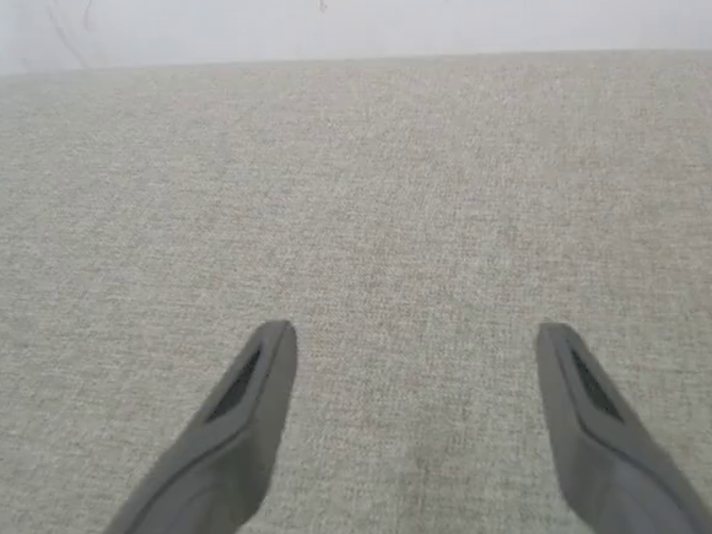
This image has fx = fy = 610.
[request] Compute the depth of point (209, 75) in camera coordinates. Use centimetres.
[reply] 36.3 centimetres
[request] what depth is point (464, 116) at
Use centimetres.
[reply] 26.1 centimetres
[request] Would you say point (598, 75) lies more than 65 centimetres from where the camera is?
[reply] no
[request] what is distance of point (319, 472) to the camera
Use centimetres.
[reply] 13.6 centimetres
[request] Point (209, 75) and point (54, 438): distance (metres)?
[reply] 0.258 metres
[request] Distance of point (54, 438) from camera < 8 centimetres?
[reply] no
